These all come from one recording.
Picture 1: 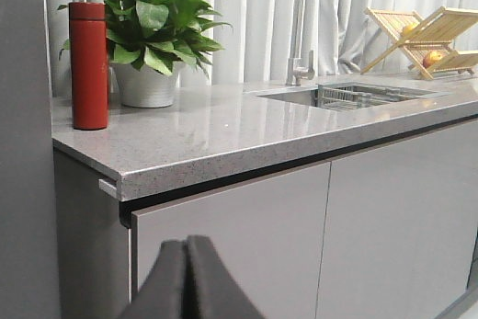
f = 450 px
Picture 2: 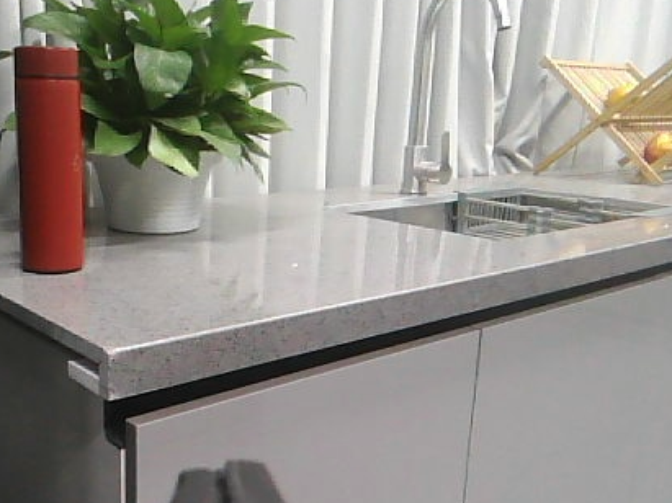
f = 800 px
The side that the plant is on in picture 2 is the left.
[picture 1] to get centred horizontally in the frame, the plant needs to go right.
